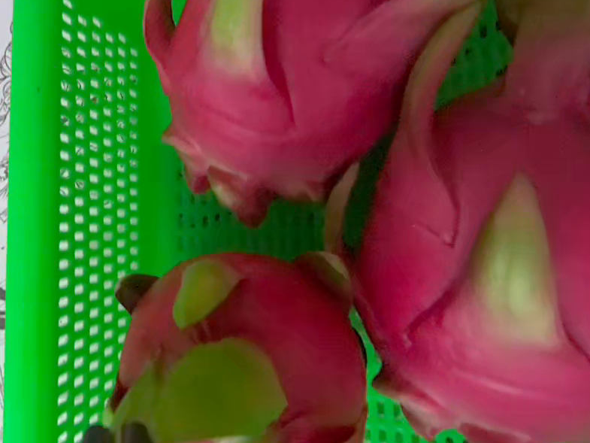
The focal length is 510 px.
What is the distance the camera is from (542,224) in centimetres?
16.9

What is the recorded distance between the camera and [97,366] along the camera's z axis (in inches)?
8.52

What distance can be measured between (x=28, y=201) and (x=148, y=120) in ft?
0.33

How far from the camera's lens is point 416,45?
0.620 feet

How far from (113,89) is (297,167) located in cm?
10.1

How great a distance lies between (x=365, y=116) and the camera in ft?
0.67

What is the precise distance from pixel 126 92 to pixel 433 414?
0.599 feet

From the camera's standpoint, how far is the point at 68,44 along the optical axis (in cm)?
20.2

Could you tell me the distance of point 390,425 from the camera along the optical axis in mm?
277

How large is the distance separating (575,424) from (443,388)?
3.4 centimetres

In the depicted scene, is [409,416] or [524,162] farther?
[409,416]

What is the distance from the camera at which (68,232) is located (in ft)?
0.66

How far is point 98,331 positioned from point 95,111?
9.5cm

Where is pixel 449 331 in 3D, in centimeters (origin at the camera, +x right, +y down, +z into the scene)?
(4.3, 3.0, 18.6)

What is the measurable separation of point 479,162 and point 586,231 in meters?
0.03

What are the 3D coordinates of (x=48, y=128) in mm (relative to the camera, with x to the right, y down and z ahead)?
(-100, -36, 189)

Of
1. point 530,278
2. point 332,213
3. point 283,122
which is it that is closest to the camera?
point 530,278

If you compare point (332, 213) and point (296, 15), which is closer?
point (296, 15)

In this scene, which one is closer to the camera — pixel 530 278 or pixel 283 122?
pixel 530 278

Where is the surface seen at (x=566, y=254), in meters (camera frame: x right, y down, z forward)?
(0.069, 0.007, 0.175)

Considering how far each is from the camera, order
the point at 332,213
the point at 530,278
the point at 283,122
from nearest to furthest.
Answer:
the point at 530,278 → the point at 283,122 → the point at 332,213

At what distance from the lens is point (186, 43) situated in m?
0.19

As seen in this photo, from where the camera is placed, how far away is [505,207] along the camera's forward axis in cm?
17.0
